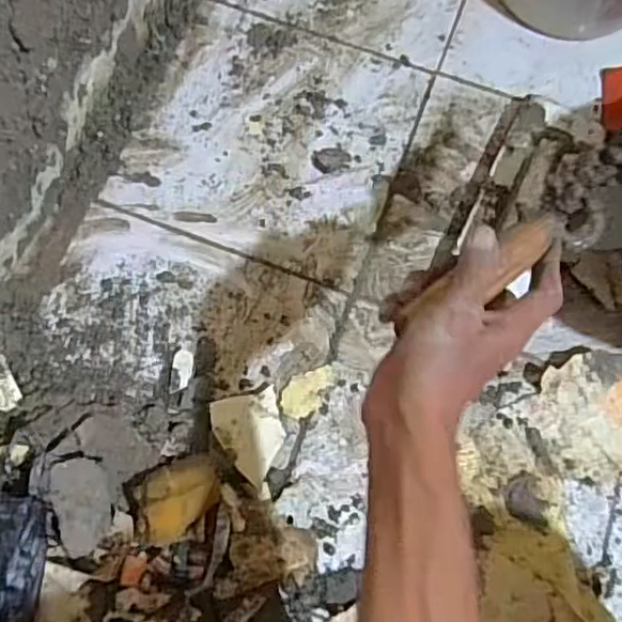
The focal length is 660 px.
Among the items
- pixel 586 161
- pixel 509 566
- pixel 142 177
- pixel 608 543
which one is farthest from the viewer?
pixel 142 177

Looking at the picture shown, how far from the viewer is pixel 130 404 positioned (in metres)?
0.64

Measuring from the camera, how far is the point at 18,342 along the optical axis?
0.64m

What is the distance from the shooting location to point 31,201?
0.65m

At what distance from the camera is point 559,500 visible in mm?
625

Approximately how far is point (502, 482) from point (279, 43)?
0.55m

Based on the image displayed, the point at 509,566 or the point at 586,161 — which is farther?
the point at 509,566

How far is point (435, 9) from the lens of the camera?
31.74 inches

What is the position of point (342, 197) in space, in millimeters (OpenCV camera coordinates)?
(35, -128, 727)

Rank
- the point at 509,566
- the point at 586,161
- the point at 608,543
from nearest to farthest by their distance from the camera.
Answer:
the point at 586,161 → the point at 509,566 → the point at 608,543

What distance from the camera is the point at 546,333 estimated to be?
694 millimetres

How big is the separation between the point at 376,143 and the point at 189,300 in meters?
0.28

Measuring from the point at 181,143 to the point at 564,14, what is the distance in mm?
470

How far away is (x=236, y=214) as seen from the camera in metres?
0.71

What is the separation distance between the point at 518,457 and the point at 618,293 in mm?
209

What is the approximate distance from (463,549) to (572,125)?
541 millimetres

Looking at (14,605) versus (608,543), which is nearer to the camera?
(14,605)

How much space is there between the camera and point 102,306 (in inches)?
26.46

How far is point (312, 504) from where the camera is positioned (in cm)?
62.5

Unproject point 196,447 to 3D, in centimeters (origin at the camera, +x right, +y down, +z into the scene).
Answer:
(-11.2, 13.1, 63.7)

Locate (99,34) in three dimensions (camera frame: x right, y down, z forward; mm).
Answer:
(-214, -280, 644)

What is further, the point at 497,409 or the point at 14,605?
the point at 497,409

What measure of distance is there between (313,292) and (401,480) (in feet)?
1.10
